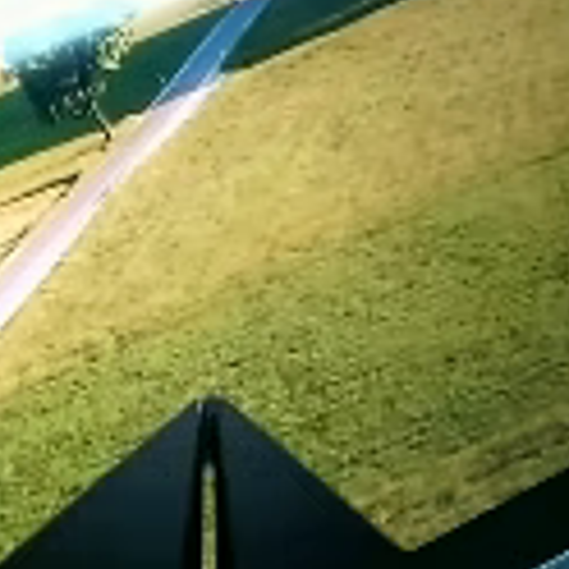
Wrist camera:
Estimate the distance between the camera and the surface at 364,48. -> 56.3 centimetres
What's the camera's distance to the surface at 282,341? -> 53.7 centimetres
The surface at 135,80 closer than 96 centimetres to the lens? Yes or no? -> yes
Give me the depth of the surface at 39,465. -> 50.9 centimetres
